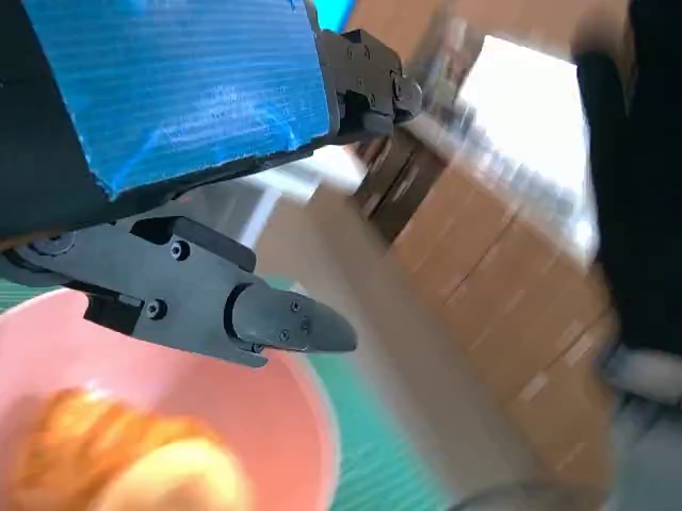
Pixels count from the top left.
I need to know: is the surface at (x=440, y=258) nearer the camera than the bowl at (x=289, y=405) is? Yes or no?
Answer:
No
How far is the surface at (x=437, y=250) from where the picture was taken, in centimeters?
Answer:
245.6 centimeters
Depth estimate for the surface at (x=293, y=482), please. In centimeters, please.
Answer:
24.7 centimeters
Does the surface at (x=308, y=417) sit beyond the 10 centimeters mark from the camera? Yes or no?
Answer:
Yes
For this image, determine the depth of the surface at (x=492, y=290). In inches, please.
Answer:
85.9 inches
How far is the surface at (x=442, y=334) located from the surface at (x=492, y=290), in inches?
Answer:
15.0 inches
